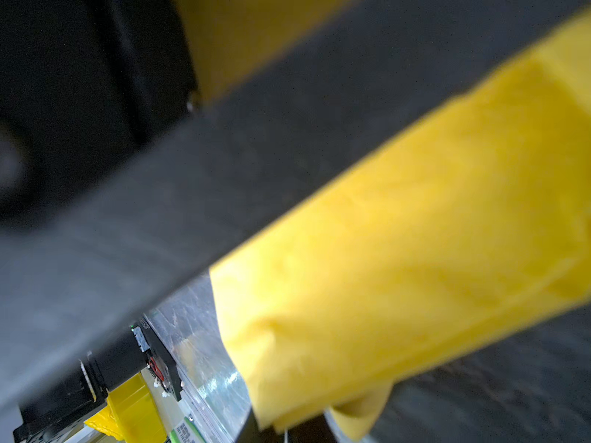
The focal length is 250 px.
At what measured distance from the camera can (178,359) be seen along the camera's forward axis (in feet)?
0.891

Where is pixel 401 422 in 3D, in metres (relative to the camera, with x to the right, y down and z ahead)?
(0.029, 0.053, 0.072)

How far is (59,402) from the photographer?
274 mm

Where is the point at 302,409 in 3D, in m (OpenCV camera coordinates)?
(0.002, 0.044, 0.064)

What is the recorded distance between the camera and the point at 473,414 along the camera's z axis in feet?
0.186

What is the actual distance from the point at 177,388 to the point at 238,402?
0.205 meters

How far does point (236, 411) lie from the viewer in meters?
0.181

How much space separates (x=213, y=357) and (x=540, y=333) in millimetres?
184

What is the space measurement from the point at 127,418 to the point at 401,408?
0.803m

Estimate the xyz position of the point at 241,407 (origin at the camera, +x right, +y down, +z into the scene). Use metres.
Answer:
(-0.037, 0.117, 0.171)

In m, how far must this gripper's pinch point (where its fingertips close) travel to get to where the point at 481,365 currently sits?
0.064

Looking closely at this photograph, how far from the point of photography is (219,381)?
0.189m

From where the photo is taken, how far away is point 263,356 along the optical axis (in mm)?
92

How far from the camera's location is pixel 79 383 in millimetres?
293

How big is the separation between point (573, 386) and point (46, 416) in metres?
0.420

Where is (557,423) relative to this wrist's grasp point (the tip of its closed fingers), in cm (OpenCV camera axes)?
(5.1, -1.4, -4.9)

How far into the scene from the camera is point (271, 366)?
0.079 m

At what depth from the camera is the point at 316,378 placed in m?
0.074
